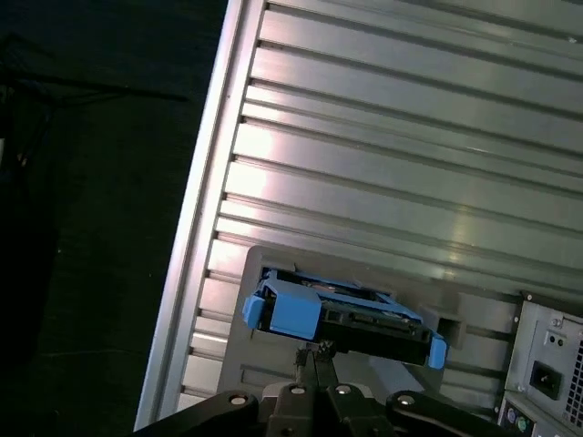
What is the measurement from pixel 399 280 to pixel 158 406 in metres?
0.27

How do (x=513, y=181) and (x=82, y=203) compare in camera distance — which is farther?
(x=82, y=203)

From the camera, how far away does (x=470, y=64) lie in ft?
1.20

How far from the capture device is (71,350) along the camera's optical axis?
3.695ft

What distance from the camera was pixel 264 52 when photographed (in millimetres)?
362

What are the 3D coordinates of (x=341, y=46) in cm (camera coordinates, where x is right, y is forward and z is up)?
(5.0, 36.3, 17.8)

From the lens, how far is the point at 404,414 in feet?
0.34

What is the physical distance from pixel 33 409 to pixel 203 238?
119.0 cm

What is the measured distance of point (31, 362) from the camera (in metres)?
1.12

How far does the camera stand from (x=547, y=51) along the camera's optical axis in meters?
0.37

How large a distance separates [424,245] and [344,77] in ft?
0.62

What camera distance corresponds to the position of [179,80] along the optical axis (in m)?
1.15

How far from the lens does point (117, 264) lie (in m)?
1.13

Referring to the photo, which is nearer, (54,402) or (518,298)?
(518,298)

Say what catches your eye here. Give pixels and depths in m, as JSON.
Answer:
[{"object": "disk", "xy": [346, 314], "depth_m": 0.209}]

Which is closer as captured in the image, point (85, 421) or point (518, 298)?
point (518, 298)

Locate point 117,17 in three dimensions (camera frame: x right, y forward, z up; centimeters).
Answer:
(-57.0, 116.3, 66.9)

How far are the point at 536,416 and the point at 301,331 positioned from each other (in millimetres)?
255
